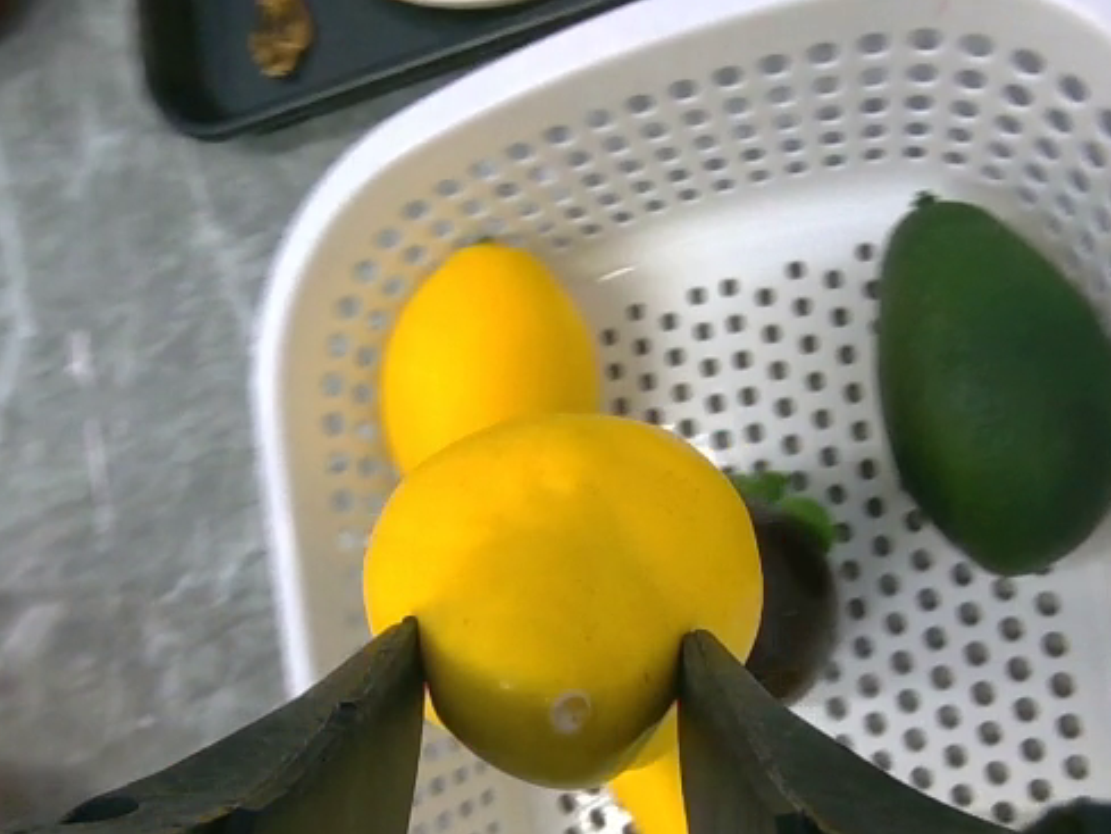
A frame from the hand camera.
Q: Judging by the image, how wide do you think the dark green fruit at x=1005, y=385 is in inches?
A: 3.2 inches
Q: In terms of distance to the camera, which is greater: the basket at x=712, y=162 or the dark green fruit at x=1005, y=385?
A: the basket
Q: Estimate the distance that separates the basket at x=712, y=162 and the dark green fruit at x=1005, y=385. Measure in inches.
A: 4.3 inches
